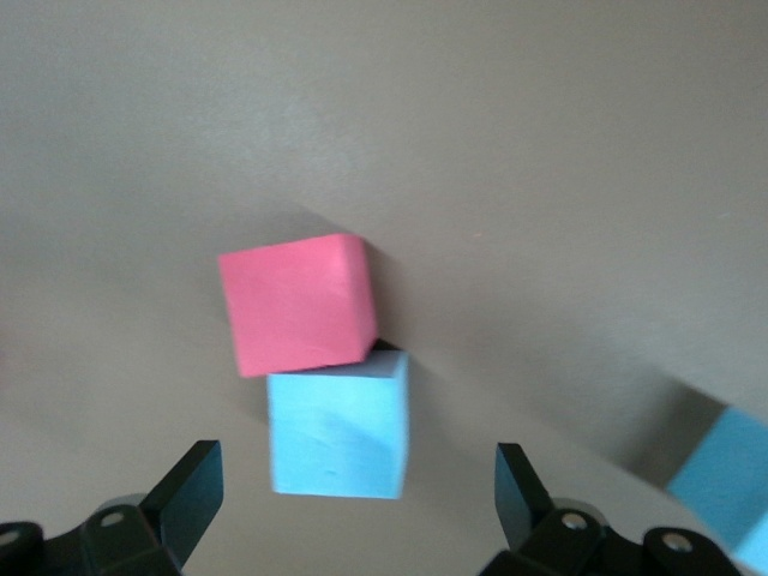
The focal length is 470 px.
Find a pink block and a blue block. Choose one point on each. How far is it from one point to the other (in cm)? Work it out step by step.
Pink block: at (300, 299), depth ≈ 21.3 cm
Blue block: at (340, 417), depth ≈ 21.8 cm
Offset in the image plane ≈ 5.8 cm
Depth offset = 21.8 - 21.3 = 0.5 cm
Straight-line distance = √(offset in the image plane² + depth offset²) = √(5.8² + 0.5²) = 5.8 cm
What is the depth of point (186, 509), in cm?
12.6
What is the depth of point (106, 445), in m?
0.296
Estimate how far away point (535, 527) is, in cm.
10.8
